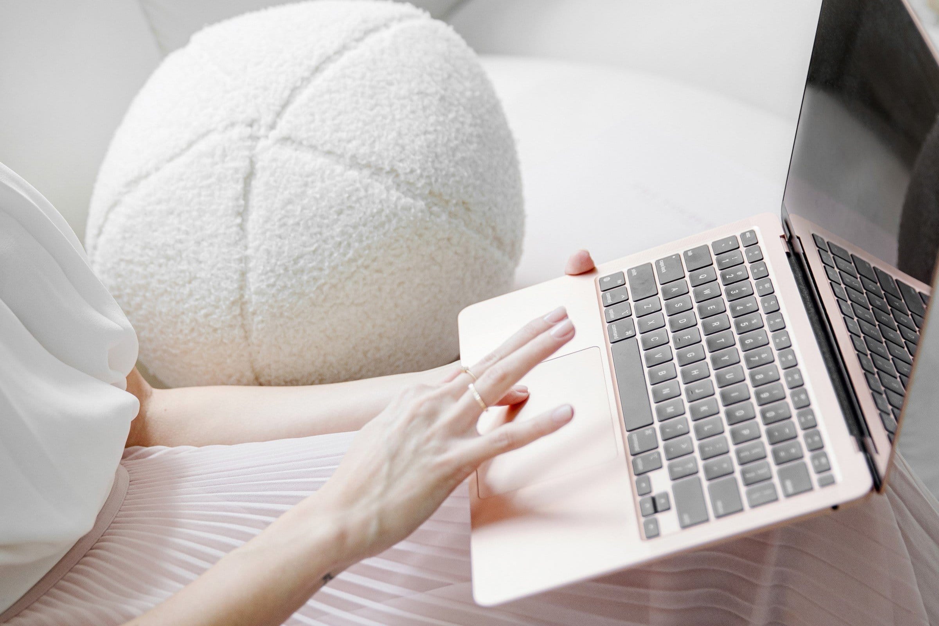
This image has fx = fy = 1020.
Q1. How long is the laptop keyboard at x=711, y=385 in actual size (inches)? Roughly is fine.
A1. Approximately 10 in

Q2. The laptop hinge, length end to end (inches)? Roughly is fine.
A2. Approximately 11 in

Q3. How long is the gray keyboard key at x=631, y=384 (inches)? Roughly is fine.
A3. Approximately 4 in

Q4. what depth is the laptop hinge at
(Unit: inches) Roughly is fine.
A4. Approximately 40 in

